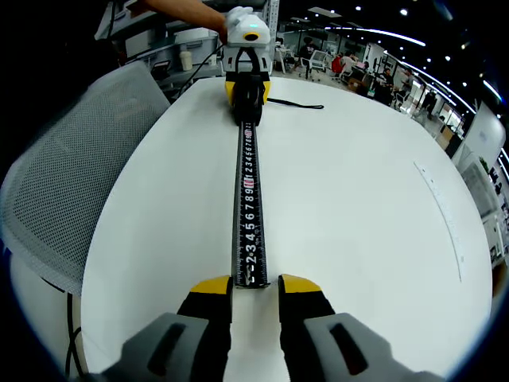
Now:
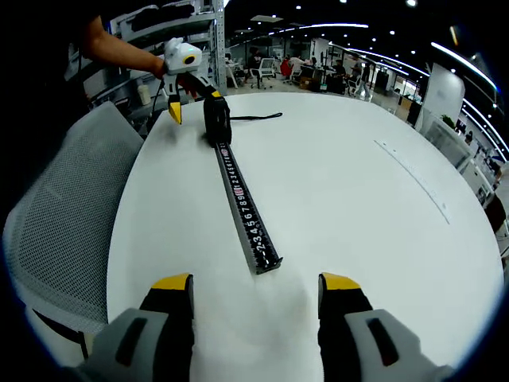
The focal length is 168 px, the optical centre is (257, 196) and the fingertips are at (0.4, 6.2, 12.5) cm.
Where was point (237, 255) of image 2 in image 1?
[224, 257]
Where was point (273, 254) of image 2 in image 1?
[262, 273]
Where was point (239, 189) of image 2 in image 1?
[250, 181]
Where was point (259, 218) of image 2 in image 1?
[261, 222]
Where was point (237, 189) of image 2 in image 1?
[247, 180]
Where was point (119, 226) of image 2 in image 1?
[118, 189]
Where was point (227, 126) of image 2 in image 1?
[257, 105]
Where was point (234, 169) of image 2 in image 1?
[252, 154]
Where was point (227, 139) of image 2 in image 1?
[255, 120]
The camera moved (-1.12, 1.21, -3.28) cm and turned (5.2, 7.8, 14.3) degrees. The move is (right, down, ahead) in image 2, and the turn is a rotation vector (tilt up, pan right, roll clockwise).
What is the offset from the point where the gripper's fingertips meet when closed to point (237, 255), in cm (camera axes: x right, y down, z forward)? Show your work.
Same point in image 1: (224, 257)
Lens distortion: small
Corrected for the turn = (224, 257) rotated by (-5.2, -7.8, -14.3) degrees = (217, 287)
Disparity in y = 287 − 255 = 32 px
Pixels from centre = 287 − 196 = 91 px
Depth = (focal length × move down − pixels from centre × move ahead) / disparity = (168 × 1.21 − 91 × (-3.28)) / 32 = (203.28 − (-298.48)) / 32 = 501.76 / 32 = 15.7 cm
Right of the camera ≈ -2.0 cm
Down from the camera ≈ 5.7 cm
Offset = (right, down, depth) − fingertips = (-2.0, 5.7, 15.7) − (0.4, 6.2, 12.5) = (-2.4, -0.5, 3.2) cm
Would closing now pinch that exact spot? no
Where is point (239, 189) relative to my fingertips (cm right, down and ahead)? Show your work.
Same point in image 1: (250, 181)
Lens distortion: small
Corrected for the turn = (250, 181) rotated by (-5.2, -7.8, -14.3) degrees = (225, 201)
Disparity in x = 225 − 239 = -14 px
Pixels from centre = 225 − 257 = -32 px
Depth = (focal length × move right − pixels from centre × move ahead) / disparity = (168 × (-1.12) − (-32) × (-3.28)) / (-14) = (-188.16 − 104.96) / (-14) = -293.12 / (-14) = 20.9 cm
Right of the camera = (x − centre x) × depth / focal length = (239 − 257) × 20.9 / 168 = -2.2 cm
Down from the camera = (y − centre y) × depth / focal length = (189 − 196) × 20.9 / 168 = -0.9 cm
Offset = (right, down, depth) − fingertips = (-2.2, -0.9, 20.9) − (0.4, 6.2, 12.5) = (-2.6, -7.1, 8.4) cm
Would closing now pinch that exact spot? no
